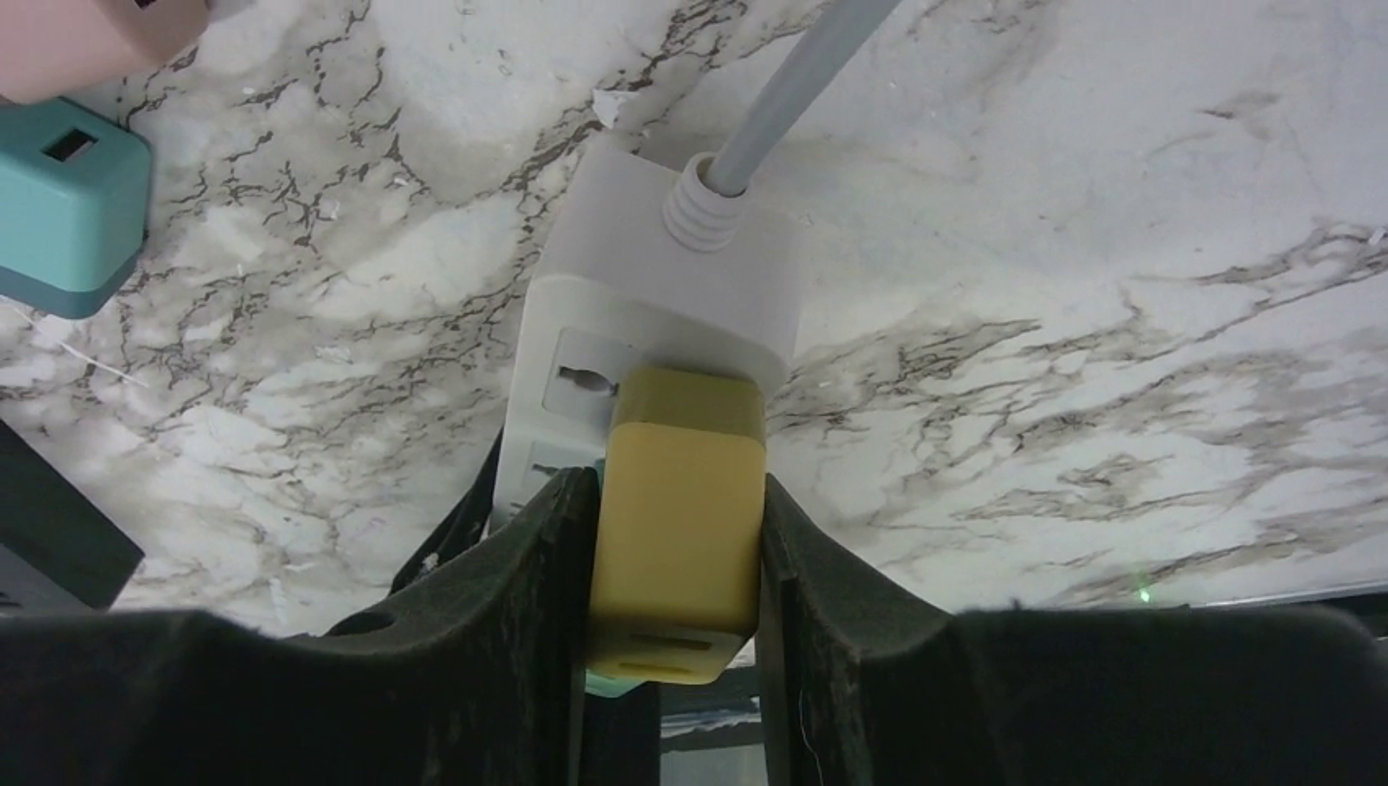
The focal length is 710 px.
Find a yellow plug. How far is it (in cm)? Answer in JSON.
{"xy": [676, 565], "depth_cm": 11.3}
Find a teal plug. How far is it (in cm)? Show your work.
Location: (74, 162)
Endpoints: (76, 105), (76, 318)
Apparent size = 318 - 105 = 213 px
Actual size ~ 5.0 cm
Distance from the camera = focal length * actual size / apparent size = 710 * 5.0 / 213 = 16.7 cm
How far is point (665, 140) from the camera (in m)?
0.162
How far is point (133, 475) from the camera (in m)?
0.274
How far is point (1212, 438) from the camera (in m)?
0.234
